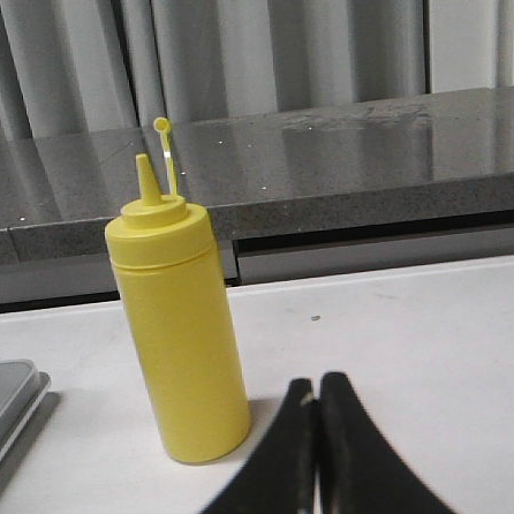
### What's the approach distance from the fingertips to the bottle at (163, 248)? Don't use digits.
twenty centimetres

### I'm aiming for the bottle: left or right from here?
left

